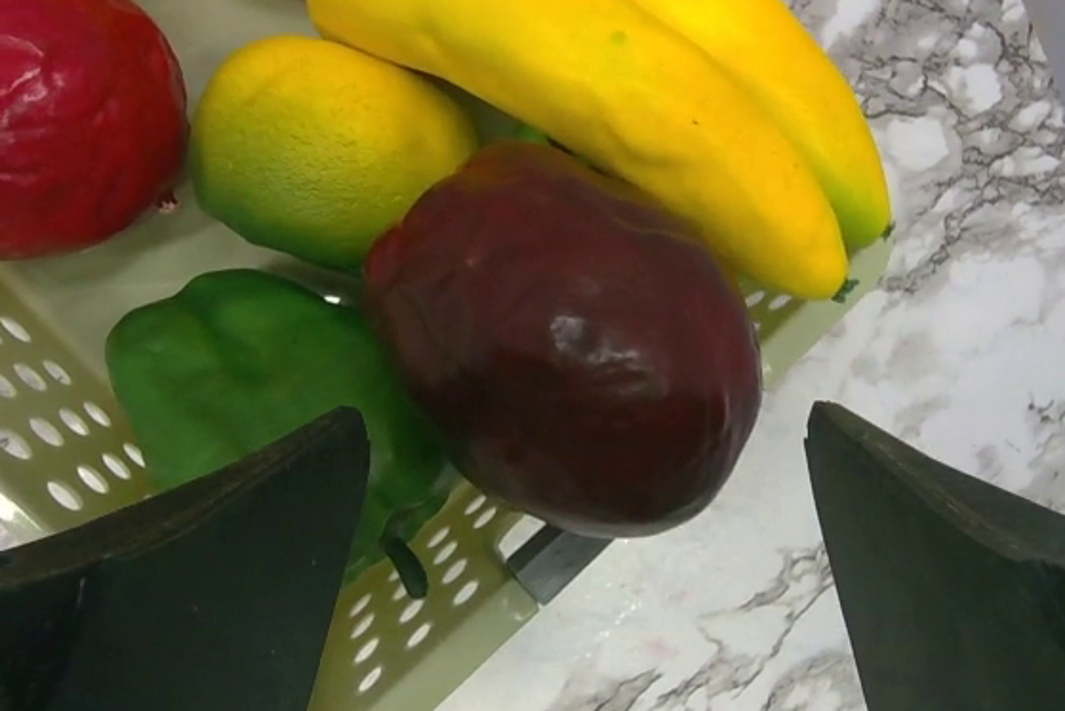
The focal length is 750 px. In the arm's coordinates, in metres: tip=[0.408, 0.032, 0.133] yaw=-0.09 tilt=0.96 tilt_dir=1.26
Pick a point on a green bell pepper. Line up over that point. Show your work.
Green bell pepper: at (225, 365)
Spot straight below the gripper: (584, 425)
Gap right in the image ≈ -0.073 m
Gap up in the image ≈ 0.014 m
Image right, in the arm's axes = (cos(yaw), sin(yaw)) = (cos(-0.09), sin(-0.09)) = (0.996, -0.090)
Image up, in the arm's axes = (-sin(yaw), cos(yaw)) = (0.090, 0.996)
Move = gap right · image right + gap up · image up = -0.073 · (0.996, -0.090) + 0.014 · (0.090, 0.996) = (-0.071, 0.021) m
New position = tip + move = (0.408, 0.032) + (-0.071, 0.021) = (0.337, 0.053) m
Length of the move = √((-0.071)² + 0.021²) = 0.074 m
Lined up to begin with (within 0.02 m)? 0.074 ≥ 0.02, so no
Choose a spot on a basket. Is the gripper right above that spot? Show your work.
Basket: at (401, 654)
Spot straight below the gripper: (584, 425)
Gap right in the image ≈ -0.034 m
Gap up in the image ≈ -0.055 m
Image right, in the arm's axes = (cos(yaw), sin(yaw)) = (cos(-0.09), sin(-0.09)) = (0.996, -0.090)
Image up, in the arm's axes = (-sin(yaw), cos(yaw)) = (0.090, 0.996)
Move = gap right · image right + gap up · image up = -0.034 · (0.996, -0.090) + (-0.055) · (0.090, 0.996) = (-0.039, -0.052) m
New position = tip + move = (0.408, 0.032) + (-0.039, -0.052) = (0.369, -0.020) m
Length of the move = √((-0.039)² + (-0.052)²) = 0.065 m
Lined up (within 0.02 m)? 0.065 ≥ 0.02, so no
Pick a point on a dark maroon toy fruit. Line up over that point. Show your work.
Dark maroon toy fruit: at (564, 326)
Spot straight below the gripper: (584, 425)
Gap right in the image ≈ -0.007 m
Gap up in the image ≈ 0.018 m
Image right, in the arm's axes = (cos(yaw), sin(yaw)) = (cos(-0.09), sin(-0.09)) = (0.996, -0.090)
Image up, in the arm's axes = (-sin(yaw), cos(yaw)) = (0.090, 0.996)
Move = gap right · image right + gap up · image up = -0.007 · (0.996, -0.090) + 0.018 · (0.090, 0.996) = (-0.005, 0.019) m
New position = tip + move = (0.408, 0.032) + (-0.005, 0.019) = (0.403, 0.051) m
Length of the move = √((-0.005)² + 0.019²) = 0.01965 m
Lined up to begin with (within 0.02 m)? 0.01965 < 0.02, so yes
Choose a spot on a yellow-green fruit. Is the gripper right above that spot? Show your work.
Yellow-green fruit: at (319, 140)
Spot straight below the gripper: (584, 425)
Gap right in the image ≈ -0.053 m
Gap up in the image ≈ 0.065 m
Image right, in the arm's axes = (cos(yaw), sin(yaw)) = (cos(-0.09), sin(-0.09)) = (0.996, -0.090)
Image up, in the arm's axes = (-sin(yaw), cos(yaw)) = (0.090, 0.996)
Move = gap right · image right + gap up · image up = -0.053 · (0.996, -0.090) + 0.065 · (0.090, 0.996) = (-0.047, 0.070) m
New position = tip + move = (0.408, 0.032) + (-0.047, 0.070) = (0.361, 0.102) m
Length of the move = √((-0.047)² + 0.070²) = 0.084 m
Lined up (within 0.02 m)? 0.084 ≥ 0.02, so no
